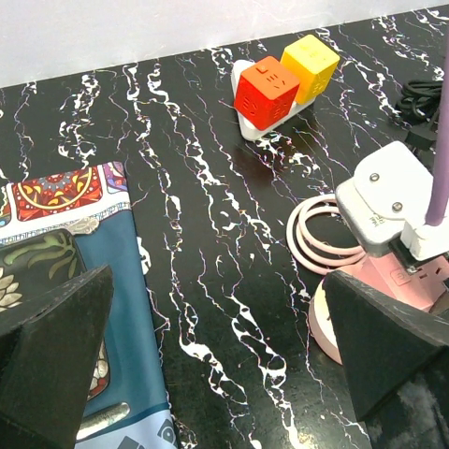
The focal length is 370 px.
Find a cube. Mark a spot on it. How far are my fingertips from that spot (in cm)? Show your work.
Where the fingertips would meet: at (221, 275), depth ≈ 14.9 cm
Cube: at (267, 88), depth ≈ 45.3 cm
Ahead = object depth - fingertip depth = 45.3 - 14.9 = 30.4 cm
Right of the fingertips ≈ 5.3 cm
Down from the fingertips ≈ -19.3 cm
Straight-line distance = sqrt(ahead^2 + right^2 + down^2) = sqrt(30.4^2 + 5.3^2 + (-19.3)^2) = 36.4 cm
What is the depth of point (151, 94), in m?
0.594
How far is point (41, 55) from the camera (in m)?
0.593
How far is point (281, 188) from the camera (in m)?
0.476
